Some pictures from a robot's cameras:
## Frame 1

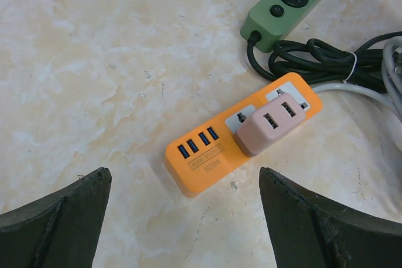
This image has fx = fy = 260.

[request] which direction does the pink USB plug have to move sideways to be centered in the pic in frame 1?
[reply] Left
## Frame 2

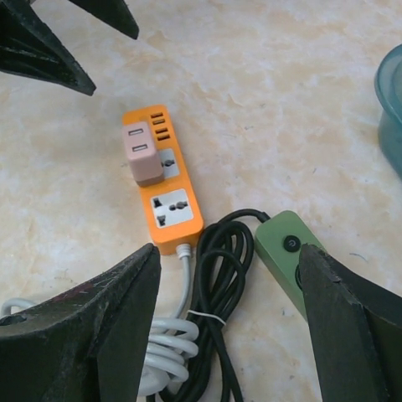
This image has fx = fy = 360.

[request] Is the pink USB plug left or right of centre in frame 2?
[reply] Left
